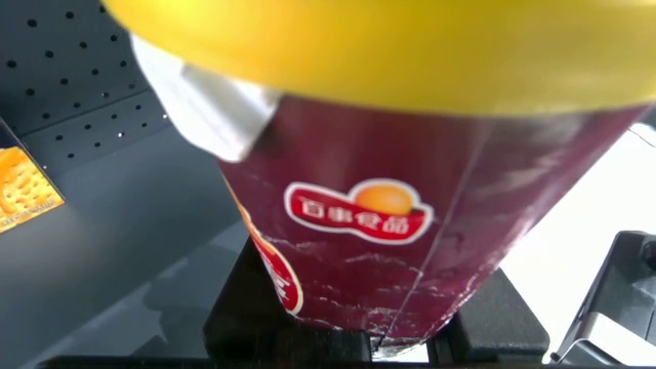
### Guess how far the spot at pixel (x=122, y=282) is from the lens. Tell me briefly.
About 29.1 centimeters.

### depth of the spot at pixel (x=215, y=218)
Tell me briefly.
I'd say 34.5 centimeters.

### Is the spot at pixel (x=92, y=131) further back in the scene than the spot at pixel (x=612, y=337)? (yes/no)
No

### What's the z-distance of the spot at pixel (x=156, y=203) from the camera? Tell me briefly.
About 34.2 centimeters.

